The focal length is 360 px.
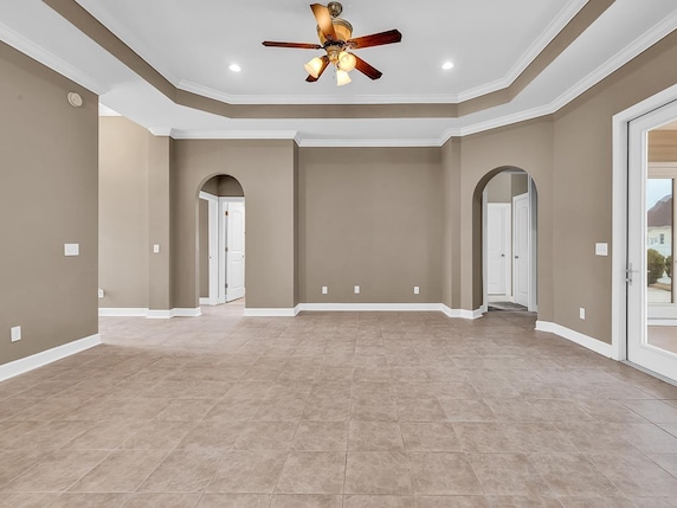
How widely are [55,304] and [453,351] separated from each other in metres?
4.29

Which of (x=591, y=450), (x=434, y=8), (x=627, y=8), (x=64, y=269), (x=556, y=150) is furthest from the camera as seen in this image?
(x=556, y=150)

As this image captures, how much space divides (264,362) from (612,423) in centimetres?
292

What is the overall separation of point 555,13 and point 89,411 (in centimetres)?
511

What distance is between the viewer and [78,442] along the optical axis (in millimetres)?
2230

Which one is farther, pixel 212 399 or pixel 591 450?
pixel 212 399

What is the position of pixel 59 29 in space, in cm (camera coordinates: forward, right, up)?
(323, -242, 196)

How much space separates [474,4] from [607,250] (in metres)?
2.85

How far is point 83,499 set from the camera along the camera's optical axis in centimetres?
172

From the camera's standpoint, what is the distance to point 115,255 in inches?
247

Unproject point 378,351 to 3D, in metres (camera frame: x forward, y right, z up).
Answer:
(4.08, 0.46, -1.10)

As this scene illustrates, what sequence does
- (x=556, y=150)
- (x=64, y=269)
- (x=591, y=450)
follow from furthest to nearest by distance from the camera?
(x=556, y=150)
(x=64, y=269)
(x=591, y=450)

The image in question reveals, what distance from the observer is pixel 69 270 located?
4029 millimetres

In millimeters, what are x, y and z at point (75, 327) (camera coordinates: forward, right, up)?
(4137, -2930, -818)

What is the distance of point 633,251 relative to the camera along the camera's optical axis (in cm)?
350

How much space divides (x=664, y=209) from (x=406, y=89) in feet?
10.8

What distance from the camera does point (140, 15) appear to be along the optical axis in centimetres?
347

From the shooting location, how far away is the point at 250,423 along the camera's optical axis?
7.97 feet

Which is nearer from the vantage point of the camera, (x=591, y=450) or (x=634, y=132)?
(x=591, y=450)

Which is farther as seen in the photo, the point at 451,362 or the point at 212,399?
the point at 451,362

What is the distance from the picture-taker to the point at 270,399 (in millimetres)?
2803

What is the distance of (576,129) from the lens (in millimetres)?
4318

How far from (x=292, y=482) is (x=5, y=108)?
13.2ft
